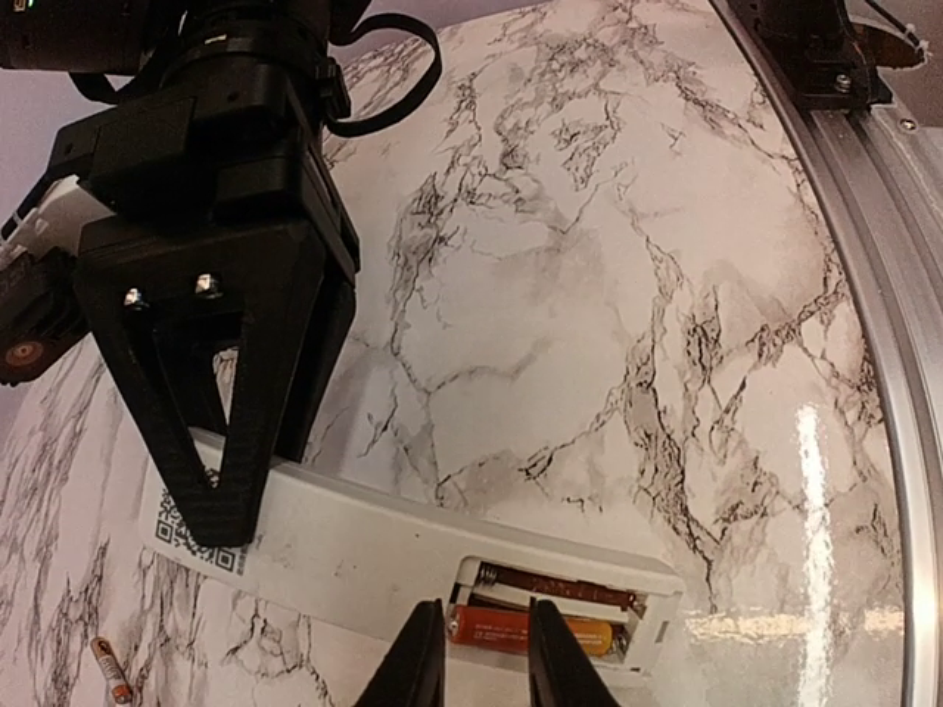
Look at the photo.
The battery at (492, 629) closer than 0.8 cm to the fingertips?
No
